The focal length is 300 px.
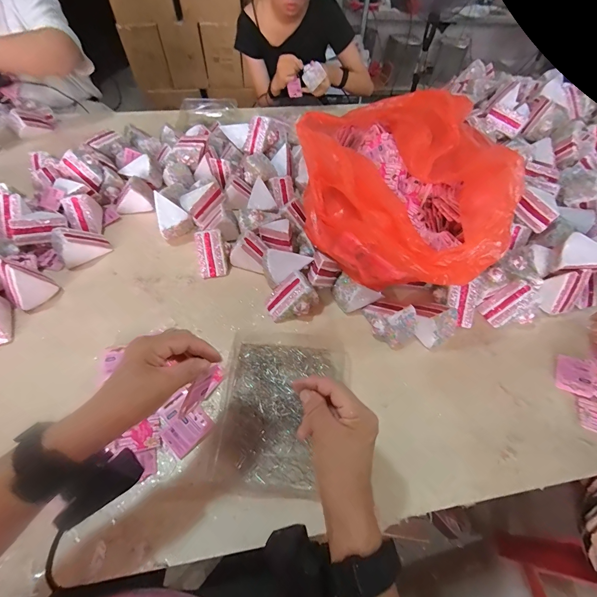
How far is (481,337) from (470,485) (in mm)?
257

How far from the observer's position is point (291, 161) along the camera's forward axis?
0.79m

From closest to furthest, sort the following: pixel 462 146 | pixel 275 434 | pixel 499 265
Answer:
pixel 275 434 → pixel 462 146 → pixel 499 265

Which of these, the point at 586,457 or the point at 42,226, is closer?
the point at 586,457

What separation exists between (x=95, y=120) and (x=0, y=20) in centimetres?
32.3

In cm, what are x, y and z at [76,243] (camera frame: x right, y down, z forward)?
(-43.5, -10.8, 59.5)

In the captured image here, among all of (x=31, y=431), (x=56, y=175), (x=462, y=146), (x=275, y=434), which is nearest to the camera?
(x=31, y=431)

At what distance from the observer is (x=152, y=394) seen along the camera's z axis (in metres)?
0.27

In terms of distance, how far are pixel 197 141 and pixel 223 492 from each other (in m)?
0.71

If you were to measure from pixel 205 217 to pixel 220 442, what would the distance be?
1.547 ft

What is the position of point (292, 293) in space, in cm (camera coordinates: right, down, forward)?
(-1.1, -0.9, 53.5)

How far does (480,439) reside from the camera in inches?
16.97

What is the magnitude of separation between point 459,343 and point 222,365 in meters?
0.41

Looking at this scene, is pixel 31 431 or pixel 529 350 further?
pixel 529 350

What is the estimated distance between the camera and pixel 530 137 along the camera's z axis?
2.894ft

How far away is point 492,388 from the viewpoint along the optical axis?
0.50 m

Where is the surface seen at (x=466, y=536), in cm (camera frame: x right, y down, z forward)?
(57.8, 81.8, 104.6)

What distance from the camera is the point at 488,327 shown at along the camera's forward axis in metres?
0.56

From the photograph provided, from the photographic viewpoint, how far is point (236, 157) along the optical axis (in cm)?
80.5

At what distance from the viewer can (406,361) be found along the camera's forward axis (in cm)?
53.8

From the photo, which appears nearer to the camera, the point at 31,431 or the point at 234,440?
the point at 31,431

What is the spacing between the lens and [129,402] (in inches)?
10.28

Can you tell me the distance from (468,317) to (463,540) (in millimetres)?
962
